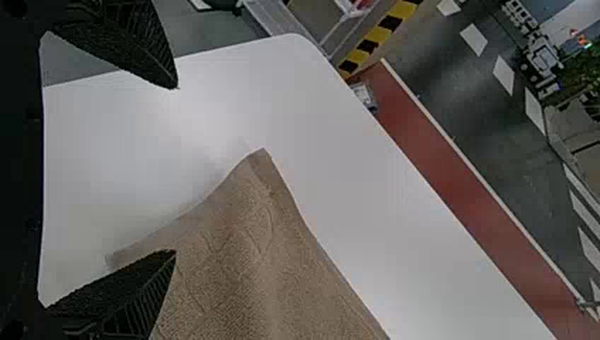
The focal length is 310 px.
| the spot at column 354, row 179 z-depth | 0.4 m |
| depth margin the spot at column 398, row 138 over the spot at column 72, row 112 | 2.1 m |
| range to the spot at column 528, row 269 | 2.5 m |
| 3D dist the spot at column 354, row 179 to the spot at column 505, row 92 | 6.3 m |
| the spot at column 398, row 138 to the spot at column 453, row 119 dist | 1.3 m |
| the spot at column 453, row 119 compared to the spot at column 242, row 227, nearer | the spot at column 242, row 227 |
| depth at the spot at column 505, row 92 | 5.4 m |
